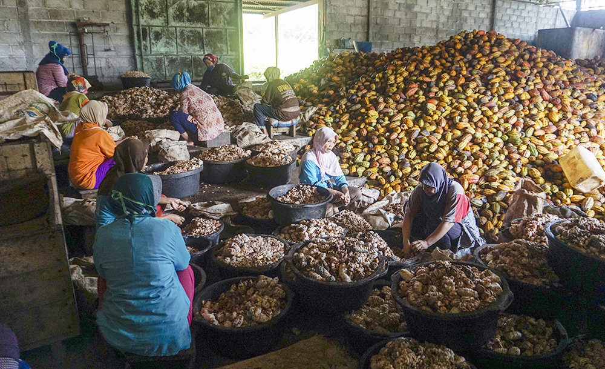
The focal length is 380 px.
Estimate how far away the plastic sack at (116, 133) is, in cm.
500.8
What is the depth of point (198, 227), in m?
3.336
